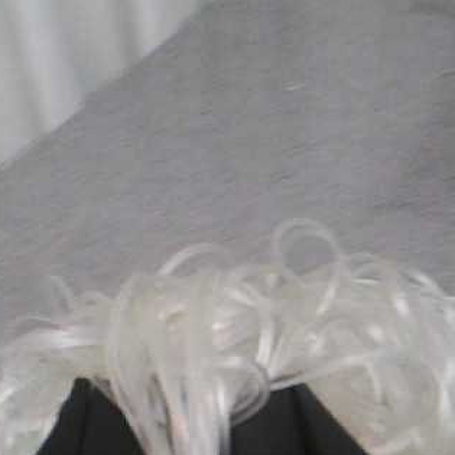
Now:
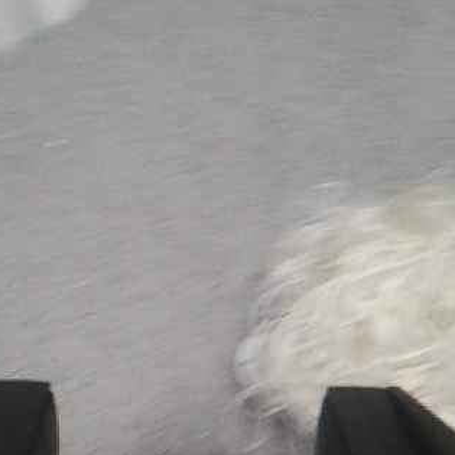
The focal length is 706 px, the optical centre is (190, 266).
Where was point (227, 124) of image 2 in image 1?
hidden
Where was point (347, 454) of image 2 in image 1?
on the gripper
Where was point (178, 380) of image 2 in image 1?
out of view
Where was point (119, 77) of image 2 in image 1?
out of view
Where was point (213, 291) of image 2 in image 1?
out of view
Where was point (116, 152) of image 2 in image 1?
out of view
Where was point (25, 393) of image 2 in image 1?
on the gripper
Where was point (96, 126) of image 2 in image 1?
out of view
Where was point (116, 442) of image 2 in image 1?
out of view
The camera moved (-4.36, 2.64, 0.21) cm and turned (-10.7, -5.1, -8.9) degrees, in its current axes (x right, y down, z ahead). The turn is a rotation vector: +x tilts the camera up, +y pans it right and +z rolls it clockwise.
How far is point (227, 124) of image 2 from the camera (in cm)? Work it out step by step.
Match in image 1: hidden, so can't triangulate
Estimated depth: about 48.6 cm
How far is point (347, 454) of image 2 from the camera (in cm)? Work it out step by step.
Match in image 1: it moves with the camera, so can't triangulate
Estimated depth: about 9.4 cm
